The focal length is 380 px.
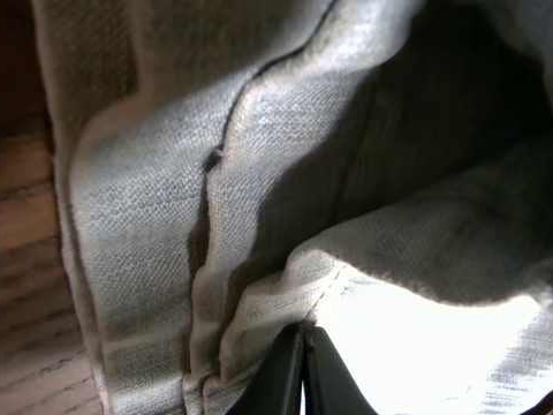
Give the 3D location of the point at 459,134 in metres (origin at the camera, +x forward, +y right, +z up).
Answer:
(0.086, 0.044, 0.017)

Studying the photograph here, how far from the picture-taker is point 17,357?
64 millimetres

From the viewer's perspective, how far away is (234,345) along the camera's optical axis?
9.3 centimetres

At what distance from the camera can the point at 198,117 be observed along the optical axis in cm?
5.9

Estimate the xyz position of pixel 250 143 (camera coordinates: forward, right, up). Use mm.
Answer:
(65, -4, 11)

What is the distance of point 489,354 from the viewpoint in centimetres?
14.4

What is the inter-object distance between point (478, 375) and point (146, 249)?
0.153 meters

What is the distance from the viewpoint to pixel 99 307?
6.9 centimetres

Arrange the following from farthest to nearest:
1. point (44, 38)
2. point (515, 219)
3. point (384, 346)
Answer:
1. point (384, 346)
2. point (515, 219)
3. point (44, 38)

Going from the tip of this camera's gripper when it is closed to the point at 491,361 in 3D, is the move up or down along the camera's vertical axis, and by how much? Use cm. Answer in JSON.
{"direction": "down", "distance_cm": 2.9}

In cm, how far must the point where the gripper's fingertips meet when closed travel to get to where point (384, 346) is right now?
4.7

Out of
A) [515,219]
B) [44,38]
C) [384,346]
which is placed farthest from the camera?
[384,346]

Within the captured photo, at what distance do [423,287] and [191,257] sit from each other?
0.171 ft

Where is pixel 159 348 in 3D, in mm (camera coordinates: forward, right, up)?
(85, -26, -31)

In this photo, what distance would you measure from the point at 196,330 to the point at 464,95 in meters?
0.081

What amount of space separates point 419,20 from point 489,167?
4.7 cm

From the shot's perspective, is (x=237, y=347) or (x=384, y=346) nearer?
(x=237, y=347)

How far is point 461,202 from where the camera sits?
8.8 cm

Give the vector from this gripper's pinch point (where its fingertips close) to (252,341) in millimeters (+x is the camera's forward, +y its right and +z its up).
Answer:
(0, -12, 0)

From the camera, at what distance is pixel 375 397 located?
0.149m

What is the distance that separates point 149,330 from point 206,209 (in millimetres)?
31

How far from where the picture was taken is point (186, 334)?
0.087m

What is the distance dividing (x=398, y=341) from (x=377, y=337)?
1.2 centimetres

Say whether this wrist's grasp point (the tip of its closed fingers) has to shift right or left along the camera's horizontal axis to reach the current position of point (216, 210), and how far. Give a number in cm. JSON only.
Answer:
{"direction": "left", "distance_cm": 1.7}

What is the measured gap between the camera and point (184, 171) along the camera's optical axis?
0.064 m

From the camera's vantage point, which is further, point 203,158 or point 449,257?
point 449,257

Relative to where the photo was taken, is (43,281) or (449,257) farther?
(449,257)
